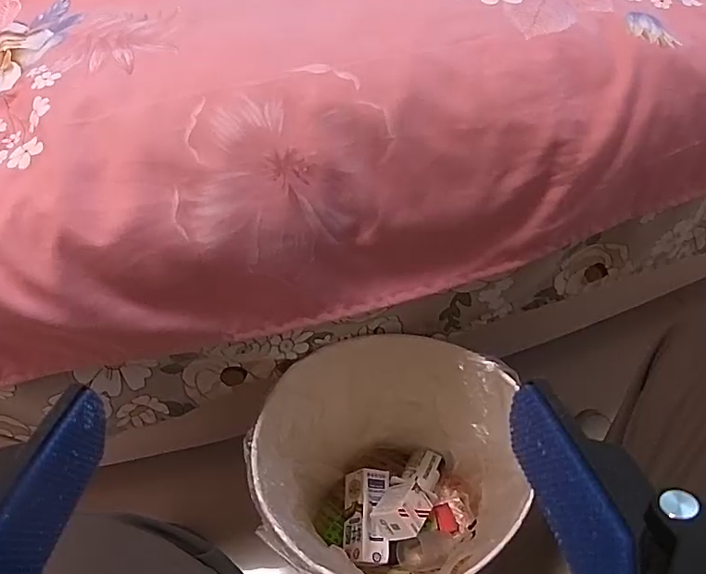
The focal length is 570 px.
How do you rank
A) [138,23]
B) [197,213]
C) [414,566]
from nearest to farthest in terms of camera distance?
1. [197,213]
2. [138,23]
3. [414,566]

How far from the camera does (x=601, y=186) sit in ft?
1.35

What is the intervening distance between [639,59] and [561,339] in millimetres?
514

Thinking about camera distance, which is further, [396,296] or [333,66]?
[396,296]

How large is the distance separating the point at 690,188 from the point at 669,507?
1.563 feet

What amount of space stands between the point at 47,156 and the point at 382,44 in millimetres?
257

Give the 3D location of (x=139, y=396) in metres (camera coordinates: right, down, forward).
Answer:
(-0.188, 0.100, 0.474)

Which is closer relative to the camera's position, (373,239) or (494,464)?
(373,239)

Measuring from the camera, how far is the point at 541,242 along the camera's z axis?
1.422 ft

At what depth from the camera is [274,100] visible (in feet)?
1.19

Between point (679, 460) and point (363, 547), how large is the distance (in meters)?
0.42

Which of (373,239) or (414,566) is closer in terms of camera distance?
(373,239)

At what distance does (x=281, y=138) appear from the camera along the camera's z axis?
36.0 centimetres

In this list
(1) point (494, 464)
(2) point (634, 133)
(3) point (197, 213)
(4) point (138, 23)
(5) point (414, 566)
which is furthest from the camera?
(5) point (414, 566)

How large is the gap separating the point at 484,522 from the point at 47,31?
665 mm

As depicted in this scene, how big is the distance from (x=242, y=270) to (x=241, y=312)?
3.8 cm

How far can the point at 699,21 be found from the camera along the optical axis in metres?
0.41

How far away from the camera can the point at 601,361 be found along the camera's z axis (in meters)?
0.79

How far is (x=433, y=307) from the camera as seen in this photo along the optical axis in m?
0.52

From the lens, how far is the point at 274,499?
46.4cm

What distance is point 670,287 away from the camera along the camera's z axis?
2.049 ft

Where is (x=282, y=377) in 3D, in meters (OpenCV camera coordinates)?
(-0.064, 0.083, 0.512)

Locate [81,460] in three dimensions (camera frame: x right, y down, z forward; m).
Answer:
(-0.054, 0.036, 0.102)
